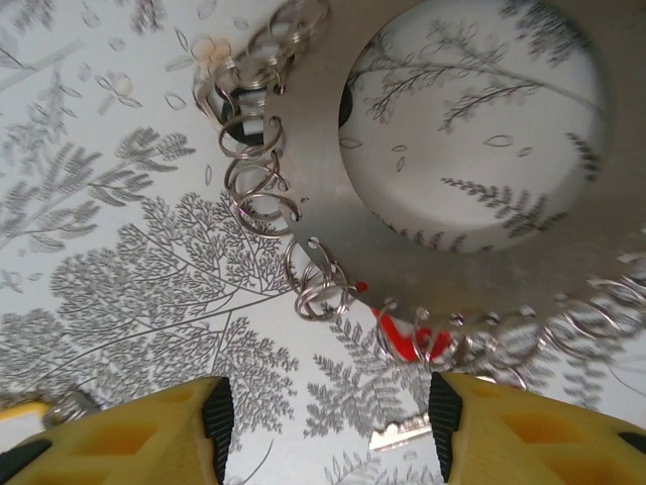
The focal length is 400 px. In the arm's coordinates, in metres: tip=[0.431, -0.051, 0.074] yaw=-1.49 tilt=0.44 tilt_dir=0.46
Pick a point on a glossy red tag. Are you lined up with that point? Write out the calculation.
Glossy red tag: pixel (404, 338)
Going straight down, the gripper lands at: (354, 330)
Offset right in the picture ≈ 0.018 m
Offset up in the picture ≈ -0.001 m
Picture right, in the arm's axes = (cos(yaw), sin(yaw)) = (cos(-1.49), sin(-1.49)) = (0.081, -0.997)
Picture up, in the arm's axes = (-sin(yaw), cos(yaw)) = (0.997, 0.081)
Move = offset right × picture right + offset up × picture up = 0.018 × (0.081, -0.997) + (-0.001) × (0.997, 0.081) = (0.000, -0.018) m
New position = tip + move = (0.431, -0.051) + (0.000, -0.018) = (0.431, -0.069) m
Distance to move = √(0.000² + (-0.018)²) = 0.018 m
Lined up (within 0.02 m)? 0.018 < 0.02, so yes
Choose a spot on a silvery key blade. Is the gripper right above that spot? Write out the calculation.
Silvery key blade: pixel (402, 437)
Going straight down, the gripper lands at: (354, 330)
Offset right in the picture ≈ 0.017 m
Offset up in the picture ≈ -0.040 m
Picture right, in the arm's axes = (cos(yaw), sin(yaw)) = (cos(-1.49), sin(-1.49)) = (0.081, -0.997)
Picture up, in the arm's axes = (-sin(yaw), cos(yaw)) = (0.997, 0.081)
Move = offset right × picture right + offset up × picture up = 0.017 × (0.081, -0.997) + (-0.040) × (0.997, 0.081) = (-0.039, -0.020) m
New position = tip + move = (0.431, -0.051) + (-0.039, -0.020) = (0.392, -0.071) m
Distance to move = √((-0.039)² + (-0.020)²) = 0.044 m
Lined up (within 0.02 m)? 0.044 ≥ 0.02, so no
